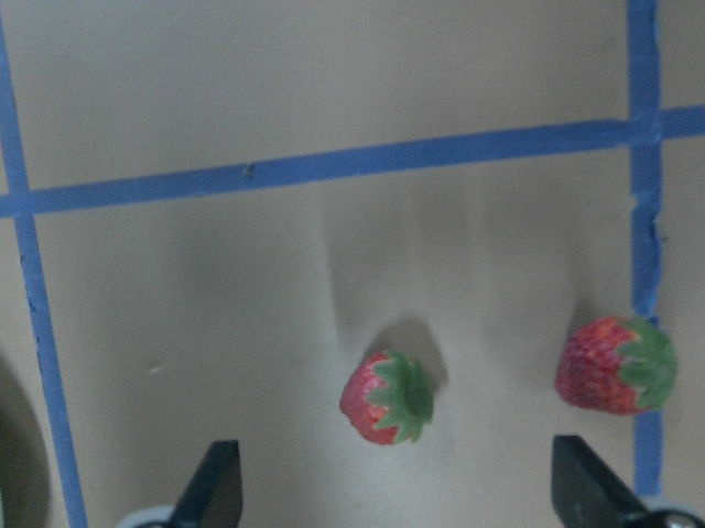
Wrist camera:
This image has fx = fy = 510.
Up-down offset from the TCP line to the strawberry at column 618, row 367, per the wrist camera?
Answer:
Up 0.029 m
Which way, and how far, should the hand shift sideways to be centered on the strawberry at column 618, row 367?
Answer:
Right 0.066 m
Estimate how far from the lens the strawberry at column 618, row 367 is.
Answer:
0.151 m
